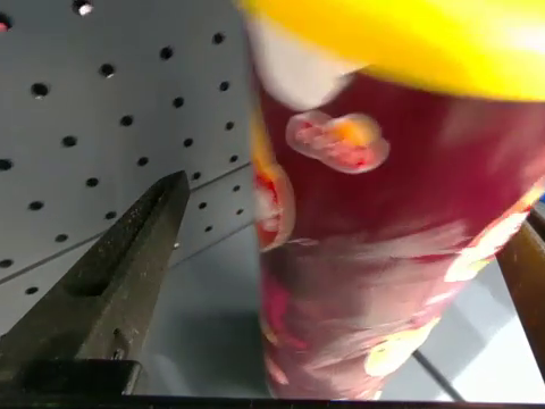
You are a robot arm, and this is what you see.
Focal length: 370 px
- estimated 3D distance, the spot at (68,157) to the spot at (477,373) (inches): 9
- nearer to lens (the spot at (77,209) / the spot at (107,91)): spot at (107,91)
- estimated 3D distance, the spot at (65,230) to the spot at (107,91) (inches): 3
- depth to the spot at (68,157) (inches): 6
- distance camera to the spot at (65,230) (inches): 7
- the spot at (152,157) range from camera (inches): 7
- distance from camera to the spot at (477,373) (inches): 7
